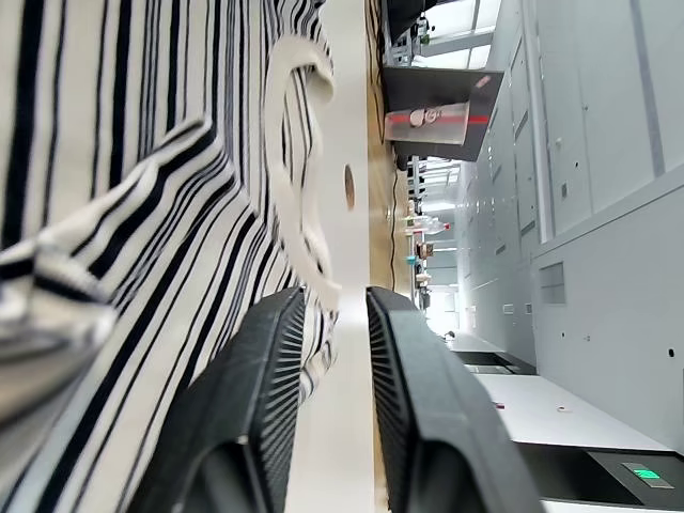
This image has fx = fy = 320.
quick q: the spot at x=451, y=112 farther from cam than the spot at x=237, y=335? Yes or no?
yes
What depth would a depth sensor at the camera report for the spot at x=229, y=297 in millimeters?
~140 mm
How far is the spot at x=136, y=261 located from the spot at x=254, y=28 in millimeters?
~139 mm
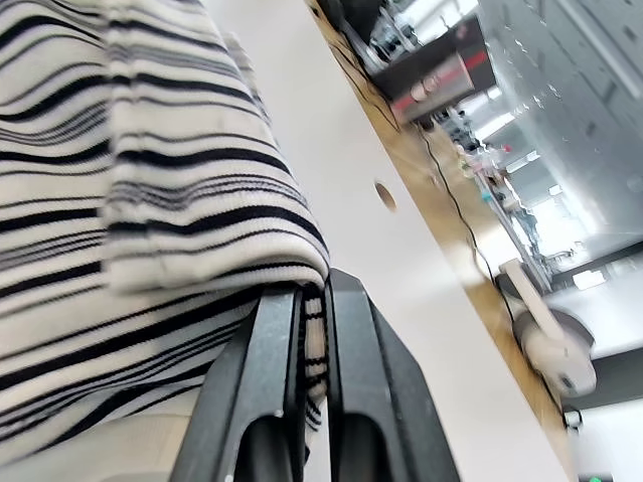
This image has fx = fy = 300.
quick q: the spot at x=574, y=359 farther from cam than the spot at x=320, y=287? Yes or no?
yes
What depth would a depth sensor at the camera report for the spot at x=441, y=65 in millimeters?
~726 mm
How far is the spot at x=276, y=267 located from the spot at x=187, y=463 in millimeters?
~43 mm
